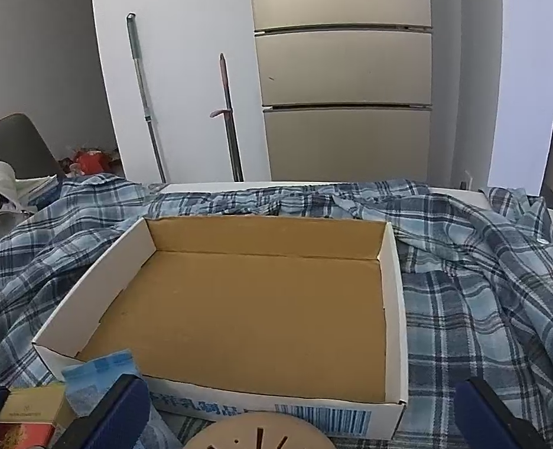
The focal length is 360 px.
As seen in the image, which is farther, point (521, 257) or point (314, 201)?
point (314, 201)

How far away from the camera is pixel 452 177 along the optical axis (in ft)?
5.174

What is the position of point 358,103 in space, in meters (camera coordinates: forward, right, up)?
(1.049, 0.244, 0.376)

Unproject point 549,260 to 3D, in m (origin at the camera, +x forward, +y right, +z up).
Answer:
(0.246, 0.233, -0.023)

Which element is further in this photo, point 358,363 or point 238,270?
point 238,270

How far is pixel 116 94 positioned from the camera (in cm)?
166.6

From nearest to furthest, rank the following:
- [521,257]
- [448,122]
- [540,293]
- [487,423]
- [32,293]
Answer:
[487,423], [540,293], [521,257], [32,293], [448,122]

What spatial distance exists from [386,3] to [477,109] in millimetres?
601

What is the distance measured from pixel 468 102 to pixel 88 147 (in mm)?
3086

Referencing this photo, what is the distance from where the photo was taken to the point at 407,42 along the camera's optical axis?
0.929 meters

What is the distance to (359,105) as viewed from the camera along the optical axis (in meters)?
1.060

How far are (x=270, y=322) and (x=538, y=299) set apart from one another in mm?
199

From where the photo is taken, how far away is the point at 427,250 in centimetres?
32.7

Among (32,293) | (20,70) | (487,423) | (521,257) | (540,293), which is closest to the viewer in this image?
(487,423)

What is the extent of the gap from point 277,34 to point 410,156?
0.559 metres

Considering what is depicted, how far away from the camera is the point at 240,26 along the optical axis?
1431 mm

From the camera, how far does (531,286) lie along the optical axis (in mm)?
211

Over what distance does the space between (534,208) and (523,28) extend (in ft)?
3.180

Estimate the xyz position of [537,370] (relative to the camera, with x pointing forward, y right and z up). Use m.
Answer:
(0.180, 0.174, -0.092)

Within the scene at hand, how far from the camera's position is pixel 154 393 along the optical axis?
0.187 m

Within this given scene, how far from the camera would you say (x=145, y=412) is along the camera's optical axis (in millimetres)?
96

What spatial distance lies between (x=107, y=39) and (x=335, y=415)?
193.5 centimetres

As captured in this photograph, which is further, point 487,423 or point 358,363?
point 358,363
